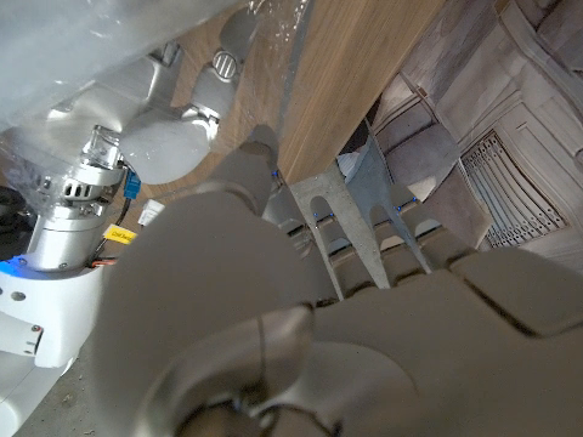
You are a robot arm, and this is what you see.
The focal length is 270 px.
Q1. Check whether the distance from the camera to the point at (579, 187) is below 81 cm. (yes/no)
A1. Yes.

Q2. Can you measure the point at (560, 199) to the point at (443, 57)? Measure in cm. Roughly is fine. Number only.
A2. 29

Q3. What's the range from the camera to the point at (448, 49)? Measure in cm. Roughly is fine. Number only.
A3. 46

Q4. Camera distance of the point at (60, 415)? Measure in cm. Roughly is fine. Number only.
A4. 63

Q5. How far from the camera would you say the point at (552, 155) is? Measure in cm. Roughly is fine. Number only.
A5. 37

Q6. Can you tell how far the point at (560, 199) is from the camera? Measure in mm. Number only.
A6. 379

